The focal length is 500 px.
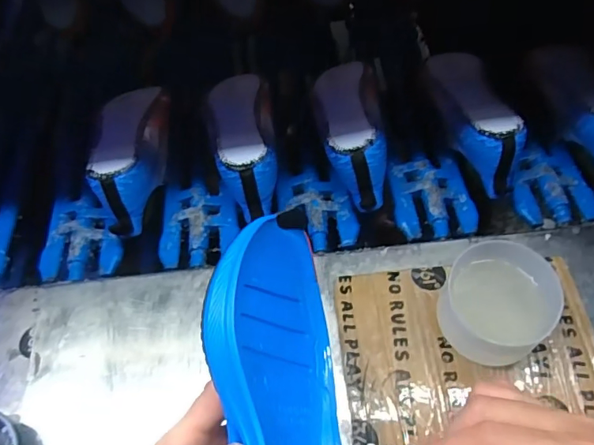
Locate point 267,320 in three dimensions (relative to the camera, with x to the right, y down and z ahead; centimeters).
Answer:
(-1.8, 6.1, 30.9)

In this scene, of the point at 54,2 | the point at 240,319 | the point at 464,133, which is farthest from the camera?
the point at 54,2

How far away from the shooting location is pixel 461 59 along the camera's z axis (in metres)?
0.67

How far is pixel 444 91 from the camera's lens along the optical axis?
0.61 m

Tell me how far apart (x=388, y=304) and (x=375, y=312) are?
0.63 inches

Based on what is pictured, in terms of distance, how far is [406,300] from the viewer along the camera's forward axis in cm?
49.1

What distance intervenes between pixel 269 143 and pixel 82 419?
0.34 metres

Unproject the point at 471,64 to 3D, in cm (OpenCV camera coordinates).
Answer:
(23.3, -21.2, 66.7)

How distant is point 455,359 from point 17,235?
0.56 meters

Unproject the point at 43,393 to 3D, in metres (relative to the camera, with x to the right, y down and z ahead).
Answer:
(-0.243, 0.164, 0.478)

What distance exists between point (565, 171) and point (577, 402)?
30.9 centimetres

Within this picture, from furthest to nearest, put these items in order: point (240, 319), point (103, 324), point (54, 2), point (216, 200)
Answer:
point (54, 2)
point (216, 200)
point (103, 324)
point (240, 319)

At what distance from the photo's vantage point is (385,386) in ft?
1.47

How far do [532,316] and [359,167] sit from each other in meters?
0.22

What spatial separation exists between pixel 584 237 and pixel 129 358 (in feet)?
1.60

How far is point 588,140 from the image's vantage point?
57.7 cm

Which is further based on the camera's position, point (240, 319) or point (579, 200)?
point (579, 200)

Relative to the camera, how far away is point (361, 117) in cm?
57.8

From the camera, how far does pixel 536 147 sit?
64.2 cm

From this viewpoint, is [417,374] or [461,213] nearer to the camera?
[417,374]

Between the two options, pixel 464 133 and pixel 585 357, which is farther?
pixel 464 133

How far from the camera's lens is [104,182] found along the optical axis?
54.1 centimetres

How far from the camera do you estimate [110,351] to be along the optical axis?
495 millimetres
